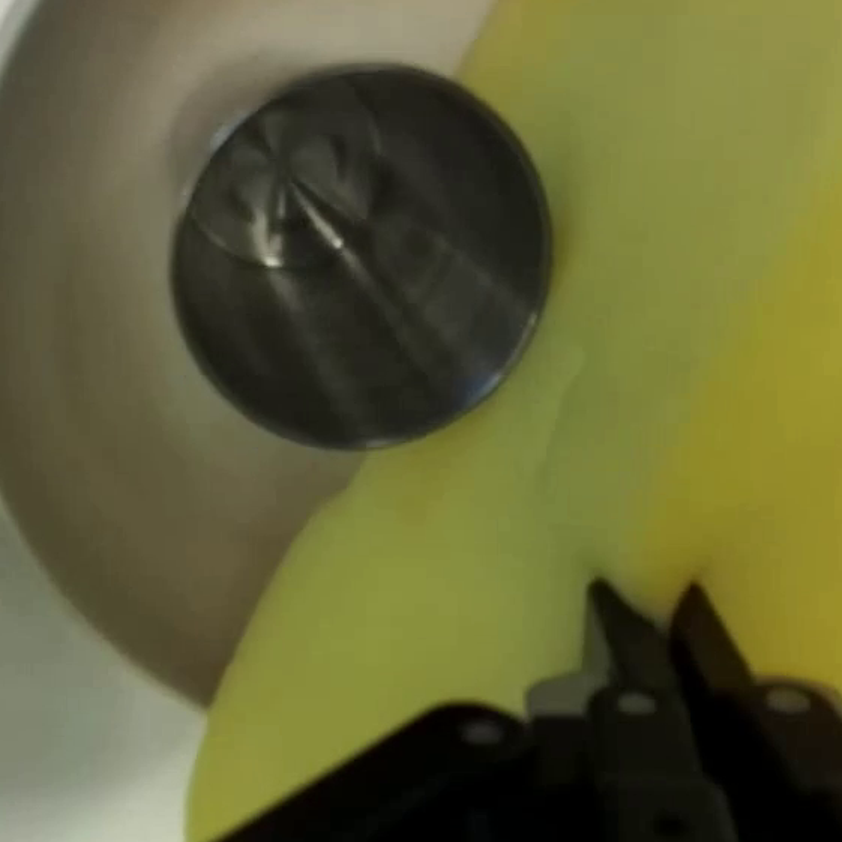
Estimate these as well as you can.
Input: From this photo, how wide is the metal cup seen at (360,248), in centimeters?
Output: 6.1
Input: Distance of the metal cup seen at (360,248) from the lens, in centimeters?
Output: 17.6
